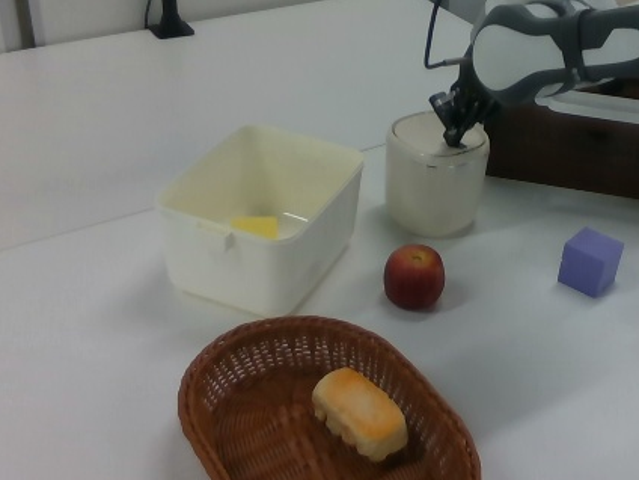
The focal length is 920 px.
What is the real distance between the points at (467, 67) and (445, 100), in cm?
5.5
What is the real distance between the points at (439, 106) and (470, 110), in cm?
4.7
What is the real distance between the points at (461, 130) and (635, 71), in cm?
42.2
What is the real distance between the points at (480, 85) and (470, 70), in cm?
2.1
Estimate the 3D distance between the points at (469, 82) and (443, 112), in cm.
5.4
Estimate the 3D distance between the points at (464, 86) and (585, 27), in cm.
30.3
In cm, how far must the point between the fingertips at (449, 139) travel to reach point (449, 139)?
1.6
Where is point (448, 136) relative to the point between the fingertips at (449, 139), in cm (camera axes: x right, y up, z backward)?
-0.3, 0.2, 2.3
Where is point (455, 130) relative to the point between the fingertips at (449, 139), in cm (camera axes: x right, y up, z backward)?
0.7, 1.0, 3.0
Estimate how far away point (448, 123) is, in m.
1.176
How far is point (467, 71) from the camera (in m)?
1.111
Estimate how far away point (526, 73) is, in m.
0.899
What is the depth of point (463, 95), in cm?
113.7
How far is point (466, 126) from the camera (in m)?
1.211
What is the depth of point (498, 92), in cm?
93.7
